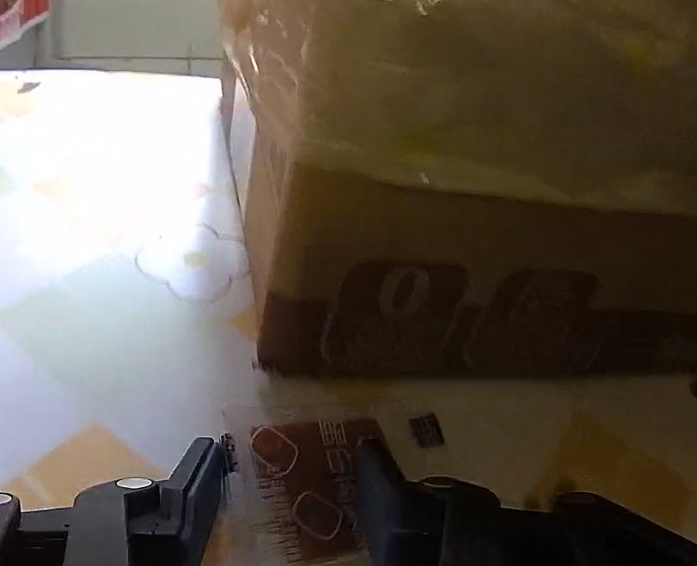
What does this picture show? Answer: It shows a black gripper reaching toward a small reddish-brown printed packet on a patterned surface, in front of a big cardboard box.
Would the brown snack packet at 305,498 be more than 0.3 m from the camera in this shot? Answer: No.
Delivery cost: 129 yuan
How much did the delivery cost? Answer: The delivery cost 129 yuan.
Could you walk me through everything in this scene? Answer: A large brown cardboard box with yellowish clear plastic over its upper part stands on a surface covered in a pale pattern of flowers and coloured diamonds. In front of it, a small see-through packet with reddish-brown printing lies between two black gripper jaws. Bright light falls on the left side, while the box's front is in shadow.
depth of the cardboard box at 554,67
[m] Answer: 0.133 m.
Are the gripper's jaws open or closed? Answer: The jaws are open.
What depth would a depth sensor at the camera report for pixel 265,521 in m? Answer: 0.165 m.
